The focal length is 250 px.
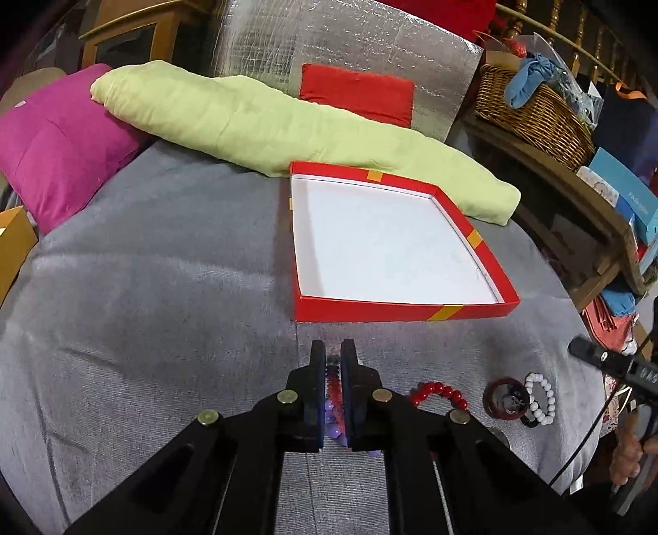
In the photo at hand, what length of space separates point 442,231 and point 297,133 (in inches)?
10.49

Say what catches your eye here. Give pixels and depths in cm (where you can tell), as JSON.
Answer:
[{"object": "red bead bracelet", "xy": [438, 389]}, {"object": "dark red bangle", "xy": [505, 399]}, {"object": "white floor", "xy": [404, 247], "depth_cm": 29.4}, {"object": "white bead bracelet", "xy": [542, 396]}, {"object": "red cushion", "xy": [357, 91], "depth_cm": 68.0}, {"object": "wicker basket", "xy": [534, 111]}]

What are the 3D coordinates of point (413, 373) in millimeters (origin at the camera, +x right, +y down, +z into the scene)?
(68, 73, 185)

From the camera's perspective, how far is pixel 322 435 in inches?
2.79

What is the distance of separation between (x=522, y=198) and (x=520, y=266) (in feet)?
2.20

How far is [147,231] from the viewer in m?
0.22

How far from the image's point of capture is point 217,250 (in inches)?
9.01

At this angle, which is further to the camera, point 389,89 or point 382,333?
point 389,89

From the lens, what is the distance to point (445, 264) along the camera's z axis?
0.958ft

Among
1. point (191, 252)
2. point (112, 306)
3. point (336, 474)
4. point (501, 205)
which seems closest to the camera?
point (336, 474)

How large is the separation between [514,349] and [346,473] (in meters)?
0.23

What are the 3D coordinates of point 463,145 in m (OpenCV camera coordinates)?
(0.613, -0.624, 0.903)

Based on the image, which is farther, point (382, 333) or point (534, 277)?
point (534, 277)

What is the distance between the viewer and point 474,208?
0.44 m

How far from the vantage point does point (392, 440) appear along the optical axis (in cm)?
6.1

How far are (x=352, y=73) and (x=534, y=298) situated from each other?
872 mm

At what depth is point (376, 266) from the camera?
0.26 meters

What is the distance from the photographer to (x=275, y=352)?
174 millimetres
